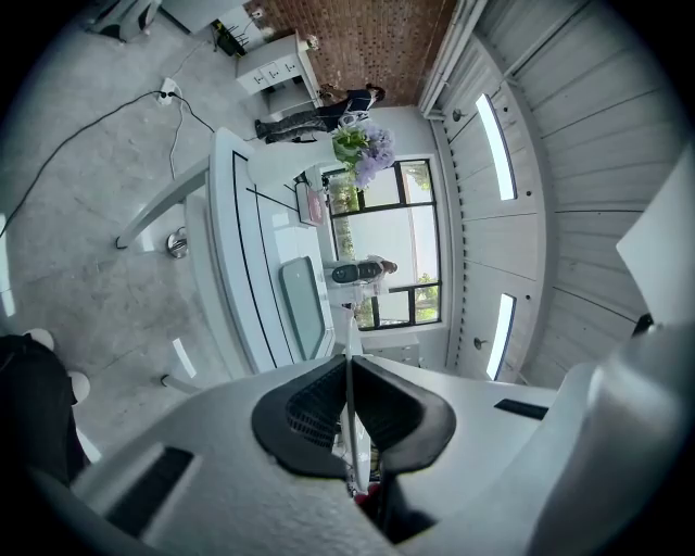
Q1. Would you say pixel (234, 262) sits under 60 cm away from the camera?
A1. yes

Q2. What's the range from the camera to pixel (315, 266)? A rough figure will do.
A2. 75 cm

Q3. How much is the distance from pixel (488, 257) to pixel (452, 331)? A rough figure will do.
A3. 187 cm

